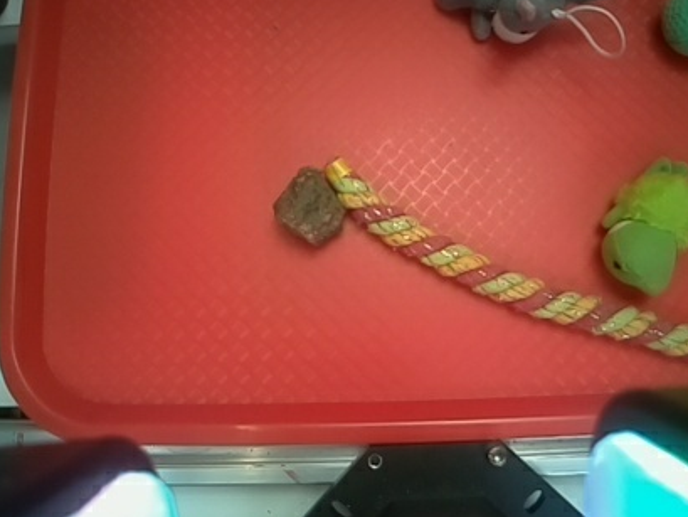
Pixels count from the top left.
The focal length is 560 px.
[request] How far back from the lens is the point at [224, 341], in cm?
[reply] In camera coordinates, the point at [224, 341] has a depth of 29.6 cm.
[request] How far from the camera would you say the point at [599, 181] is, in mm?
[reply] Along the camera's viewing axis, the point at [599, 181] is 287 mm out.
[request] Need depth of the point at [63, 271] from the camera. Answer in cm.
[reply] From the viewpoint of this photo, the point at [63, 271] is 30.6 cm away.
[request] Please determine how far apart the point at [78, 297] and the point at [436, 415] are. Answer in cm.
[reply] As the crow flies, the point at [78, 297] to the point at [436, 415] is 19.9 cm.
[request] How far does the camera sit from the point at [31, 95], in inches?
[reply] The camera is separated from the point at [31, 95] by 12.0 in.
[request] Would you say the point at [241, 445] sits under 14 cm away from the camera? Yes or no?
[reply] No.
